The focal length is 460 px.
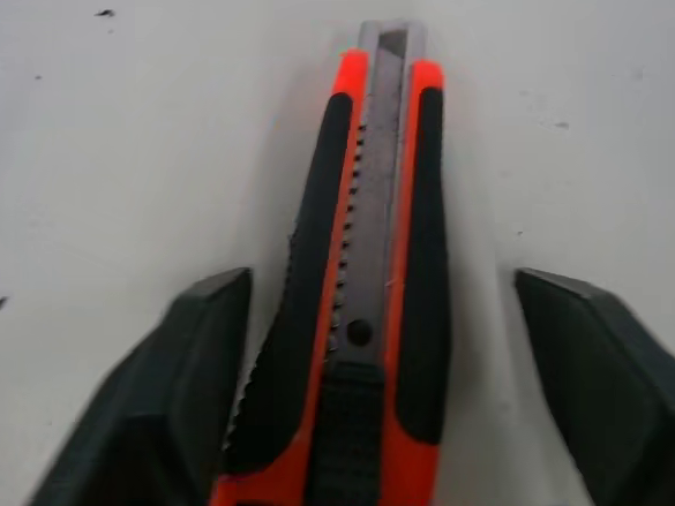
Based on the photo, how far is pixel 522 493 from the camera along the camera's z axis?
0.083 metres

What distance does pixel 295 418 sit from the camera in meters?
0.074

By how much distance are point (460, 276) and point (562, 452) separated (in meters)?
0.041

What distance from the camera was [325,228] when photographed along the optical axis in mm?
92

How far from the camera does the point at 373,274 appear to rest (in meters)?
0.091

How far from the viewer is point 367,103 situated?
111mm

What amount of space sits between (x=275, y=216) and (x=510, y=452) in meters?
0.073

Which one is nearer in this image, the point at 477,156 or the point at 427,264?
the point at 427,264

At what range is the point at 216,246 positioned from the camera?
0.108 metres

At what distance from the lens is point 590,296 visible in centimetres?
7.6

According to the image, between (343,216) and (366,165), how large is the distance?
1.5 centimetres

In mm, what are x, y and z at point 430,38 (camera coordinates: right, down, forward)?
(27, -62, 131)

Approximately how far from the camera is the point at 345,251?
93 millimetres

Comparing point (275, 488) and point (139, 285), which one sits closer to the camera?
point (275, 488)

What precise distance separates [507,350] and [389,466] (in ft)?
0.129

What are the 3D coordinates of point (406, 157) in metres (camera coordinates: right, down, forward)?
(0.015, -0.021, 0.100)

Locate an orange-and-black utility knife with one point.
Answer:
(370, 272)

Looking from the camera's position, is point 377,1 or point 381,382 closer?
point 381,382
